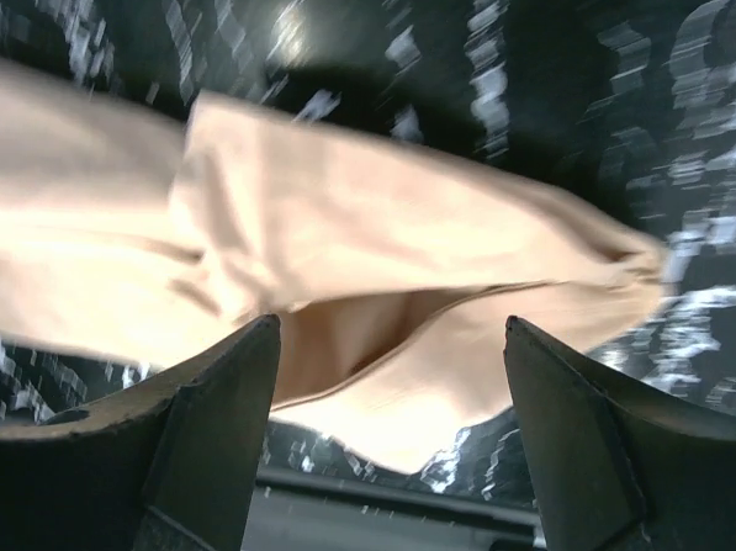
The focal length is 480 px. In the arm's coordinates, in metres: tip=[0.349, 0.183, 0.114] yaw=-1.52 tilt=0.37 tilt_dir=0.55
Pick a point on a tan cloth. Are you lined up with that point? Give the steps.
Tan cloth: at (393, 255)
Where the gripper would land: (417, 234)
Error right in the picture: about -0.010 m
Error up in the picture: about -0.013 m
Picture right, in the arm's axes = (cos(yaw), sin(yaw)) = (cos(-1.52), sin(-1.52)) = (0.051, -0.999)
Picture up, in the arm's axes = (-sin(yaw), cos(yaw)) = (0.999, 0.051)
Move = error right * picture right + error up * picture up = -0.010 * (0.051, -0.999) + (-0.013) * (0.999, 0.051) = (-0.013, 0.009) m
Target = tip + move = (0.349, 0.183) + (-0.013, 0.009) = (0.336, 0.192) m
Length of the move = sqrt((-0.013)^2 + 0.009^2) = 0.016 m
Lined up (within 0.02 m)? 0.016 < 0.02, so yes
